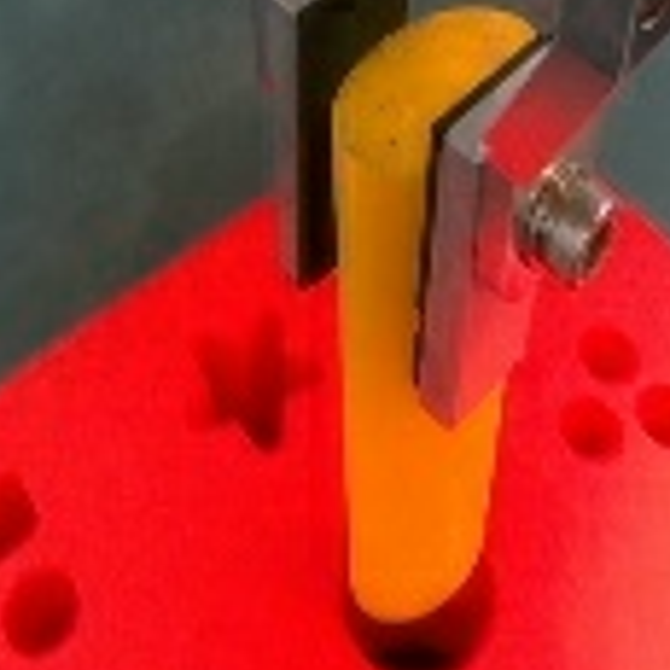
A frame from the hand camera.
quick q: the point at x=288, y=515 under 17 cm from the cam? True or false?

False.

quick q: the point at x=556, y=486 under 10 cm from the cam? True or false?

False.

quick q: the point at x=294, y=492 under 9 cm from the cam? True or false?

False.

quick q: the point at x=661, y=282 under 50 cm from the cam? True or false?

True.

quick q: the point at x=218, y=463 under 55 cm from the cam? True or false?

True.

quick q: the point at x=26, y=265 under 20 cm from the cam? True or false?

False.

